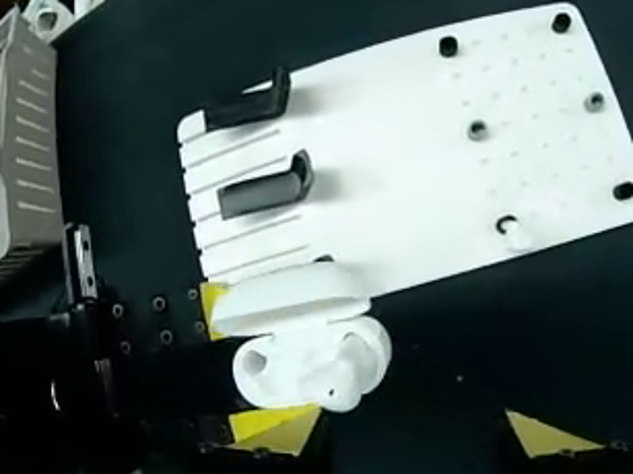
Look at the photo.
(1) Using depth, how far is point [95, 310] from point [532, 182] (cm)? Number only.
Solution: 24.0
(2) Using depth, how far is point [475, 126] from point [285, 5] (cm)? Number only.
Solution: 17.7
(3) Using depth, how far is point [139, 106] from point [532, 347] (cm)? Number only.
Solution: 35.2
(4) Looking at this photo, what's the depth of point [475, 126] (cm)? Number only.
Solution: 24.0
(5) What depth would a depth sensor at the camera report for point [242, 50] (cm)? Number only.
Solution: 31.0
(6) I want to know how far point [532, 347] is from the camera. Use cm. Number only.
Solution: 24.0
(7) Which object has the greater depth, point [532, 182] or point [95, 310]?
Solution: point [532, 182]
